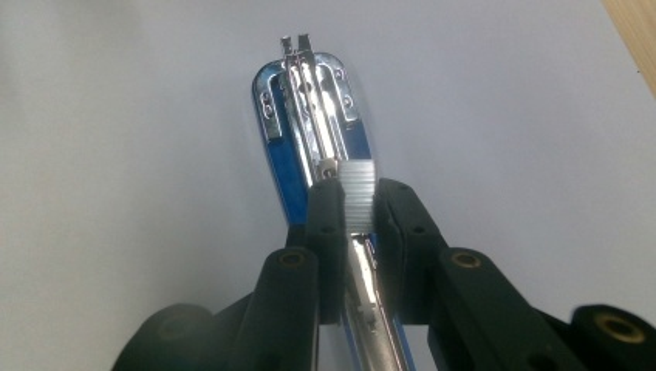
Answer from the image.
the depth at the point at (x=135, y=294)?
Answer: The point at (x=135, y=294) sits about 17.6 cm away.
the depth at the point at (x=197, y=258)?
Answer: The point at (x=197, y=258) sits about 18.1 cm away.
the depth at the point at (x=580, y=108)?
Answer: The point at (x=580, y=108) sits about 21.0 cm away.
the depth at the point at (x=506, y=115)?
Answer: The point at (x=506, y=115) sits about 20.7 cm away.
the depth at the point at (x=433, y=65)?
Answer: The point at (x=433, y=65) sits about 21.3 cm away.
the depth at the point at (x=58, y=198)?
Answer: The point at (x=58, y=198) sits about 18.5 cm away.
